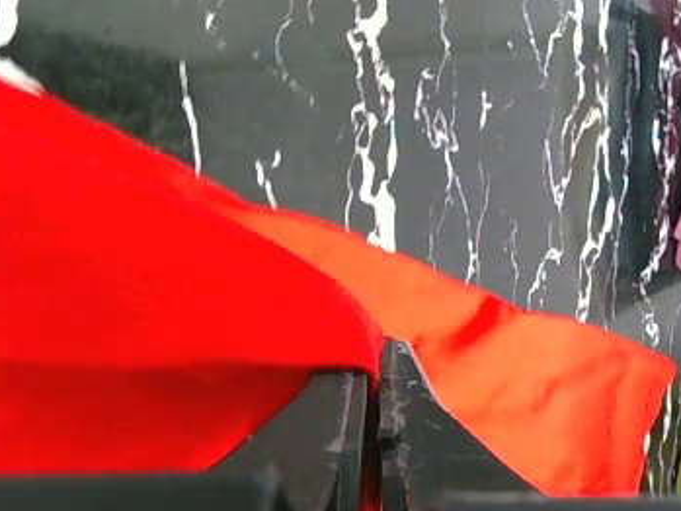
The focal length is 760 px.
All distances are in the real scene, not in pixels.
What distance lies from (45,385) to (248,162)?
0.355 feet

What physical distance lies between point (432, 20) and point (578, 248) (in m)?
0.183

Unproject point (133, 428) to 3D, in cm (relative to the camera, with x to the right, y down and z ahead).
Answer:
(-3.7, 3.1, 14.0)

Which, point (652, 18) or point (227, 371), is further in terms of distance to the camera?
point (652, 18)

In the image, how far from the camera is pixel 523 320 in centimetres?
34.6

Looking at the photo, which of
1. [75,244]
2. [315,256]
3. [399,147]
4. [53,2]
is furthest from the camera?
[399,147]

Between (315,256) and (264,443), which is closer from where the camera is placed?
(264,443)

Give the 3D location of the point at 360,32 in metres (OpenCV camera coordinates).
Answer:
(0.007, -0.077, 0.262)

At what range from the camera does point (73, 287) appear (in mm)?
136

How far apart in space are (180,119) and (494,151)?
172mm

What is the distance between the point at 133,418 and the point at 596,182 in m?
0.351

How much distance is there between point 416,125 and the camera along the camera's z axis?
0.960ft

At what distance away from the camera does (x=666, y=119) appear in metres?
0.509

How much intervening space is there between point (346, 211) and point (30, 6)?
0.404 feet

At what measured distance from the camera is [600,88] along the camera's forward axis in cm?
41.8

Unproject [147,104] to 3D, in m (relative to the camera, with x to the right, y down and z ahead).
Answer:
(-0.050, -0.040, 0.202)

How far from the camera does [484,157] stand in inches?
13.10

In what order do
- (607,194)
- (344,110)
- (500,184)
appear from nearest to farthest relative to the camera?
1. (344,110)
2. (500,184)
3. (607,194)

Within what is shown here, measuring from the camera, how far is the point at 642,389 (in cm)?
49.3

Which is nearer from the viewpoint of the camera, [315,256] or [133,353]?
[133,353]

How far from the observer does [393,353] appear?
129 mm

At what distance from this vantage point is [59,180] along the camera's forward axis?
0.438 ft

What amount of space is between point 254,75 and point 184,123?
0.030m
